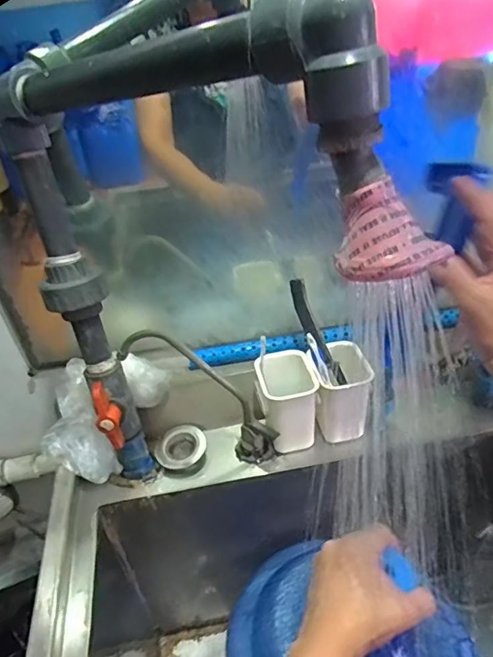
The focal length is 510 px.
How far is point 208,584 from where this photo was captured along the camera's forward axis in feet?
2.996

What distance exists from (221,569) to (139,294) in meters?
0.536

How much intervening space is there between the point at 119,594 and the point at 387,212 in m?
0.760

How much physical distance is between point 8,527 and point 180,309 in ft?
2.010

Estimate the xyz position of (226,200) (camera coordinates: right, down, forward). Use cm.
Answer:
(-4.3, -27.7, 111.8)

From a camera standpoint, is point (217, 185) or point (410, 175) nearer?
point (217, 185)

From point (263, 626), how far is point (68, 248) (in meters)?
0.442

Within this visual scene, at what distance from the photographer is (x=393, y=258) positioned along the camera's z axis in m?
0.292

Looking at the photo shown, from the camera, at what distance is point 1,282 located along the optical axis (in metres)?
0.658

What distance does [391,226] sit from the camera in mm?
295

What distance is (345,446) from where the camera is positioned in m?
0.720

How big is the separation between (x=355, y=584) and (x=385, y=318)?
0.400 meters

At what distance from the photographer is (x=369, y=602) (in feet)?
1.241

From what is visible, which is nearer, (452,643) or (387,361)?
(452,643)

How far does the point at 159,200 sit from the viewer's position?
1.420m

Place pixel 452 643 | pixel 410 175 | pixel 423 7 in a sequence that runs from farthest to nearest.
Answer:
pixel 410 175
pixel 423 7
pixel 452 643

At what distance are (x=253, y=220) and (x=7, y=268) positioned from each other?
602mm

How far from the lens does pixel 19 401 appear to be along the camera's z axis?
0.783 m

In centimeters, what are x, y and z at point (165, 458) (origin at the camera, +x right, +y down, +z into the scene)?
(-11.2, 18.0, 69.2)

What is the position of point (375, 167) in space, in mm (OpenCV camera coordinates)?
(74, -93, 297)

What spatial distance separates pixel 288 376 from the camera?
2.258ft

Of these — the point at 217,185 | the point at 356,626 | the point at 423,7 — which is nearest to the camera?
the point at 356,626

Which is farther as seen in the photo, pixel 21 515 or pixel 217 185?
pixel 217 185
